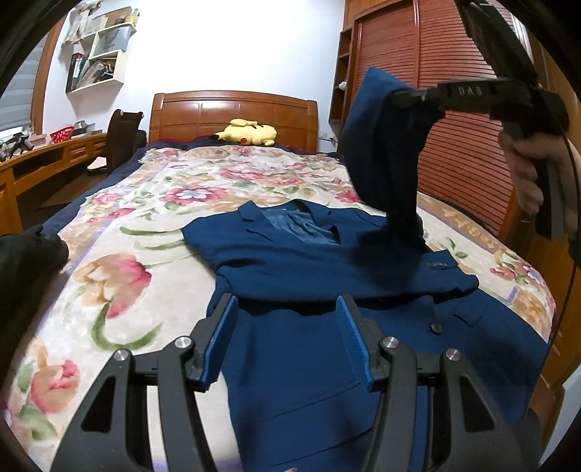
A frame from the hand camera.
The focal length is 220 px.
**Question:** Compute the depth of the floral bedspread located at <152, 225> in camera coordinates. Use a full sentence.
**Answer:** Looking through the camera, the floral bedspread located at <152, 225> is about 421 mm away.

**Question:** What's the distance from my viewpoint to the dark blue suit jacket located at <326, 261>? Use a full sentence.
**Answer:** In this image, the depth of the dark blue suit jacket located at <326, 261> is roughly 330 mm.

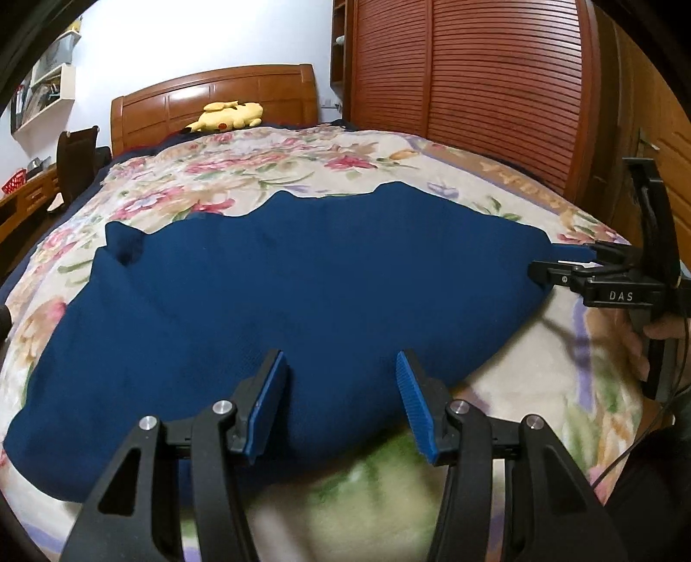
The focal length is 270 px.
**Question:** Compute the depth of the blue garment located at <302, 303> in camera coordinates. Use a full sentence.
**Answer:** Looking through the camera, the blue garment located at <302, 303> is about 177 mm away.

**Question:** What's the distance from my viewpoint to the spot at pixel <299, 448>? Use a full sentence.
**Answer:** In this image, the depth of the spot at pixel <299, 448> is roughly 97 mm.

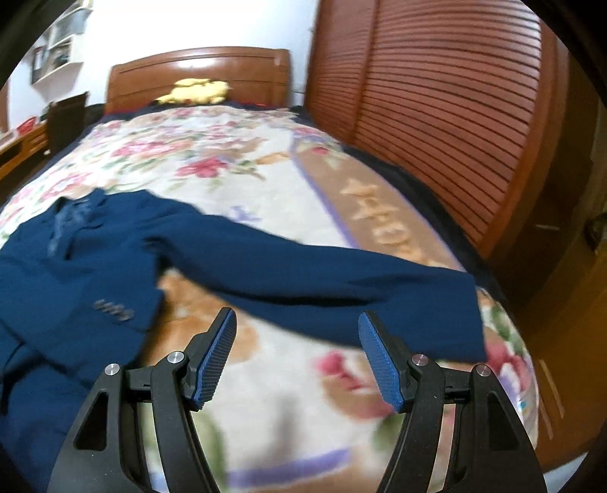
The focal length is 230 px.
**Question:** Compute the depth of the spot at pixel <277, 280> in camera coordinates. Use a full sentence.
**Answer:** Looking through the camera, the spot at pixel <277, 280> is about 249 mm away.

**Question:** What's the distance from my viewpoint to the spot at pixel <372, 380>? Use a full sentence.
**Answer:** In this image, the depth of the spot at pixel <372, 380> is roughly 180 mm.

